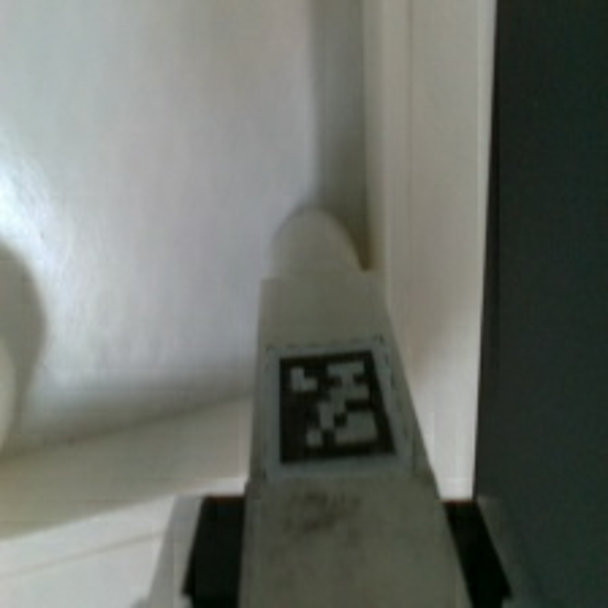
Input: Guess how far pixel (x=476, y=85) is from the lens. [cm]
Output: 10.5
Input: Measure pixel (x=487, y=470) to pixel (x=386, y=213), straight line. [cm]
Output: 9.2
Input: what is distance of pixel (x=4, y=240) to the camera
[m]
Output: 0.133
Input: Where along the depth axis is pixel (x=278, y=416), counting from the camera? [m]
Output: 0.074
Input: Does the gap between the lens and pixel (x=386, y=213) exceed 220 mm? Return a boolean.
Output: false
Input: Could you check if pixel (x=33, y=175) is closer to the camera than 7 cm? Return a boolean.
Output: false
